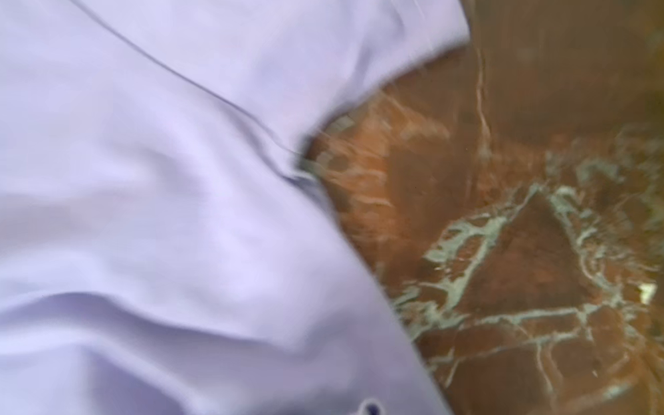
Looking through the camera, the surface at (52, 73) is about 18.2 cm away.
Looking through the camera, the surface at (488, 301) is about 15.7 cm away.
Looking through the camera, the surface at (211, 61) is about 16.7 cm away.
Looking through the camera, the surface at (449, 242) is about 15.8 cm away.
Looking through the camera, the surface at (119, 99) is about 17.5 cm away.
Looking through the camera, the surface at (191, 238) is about 17.0 cm away.
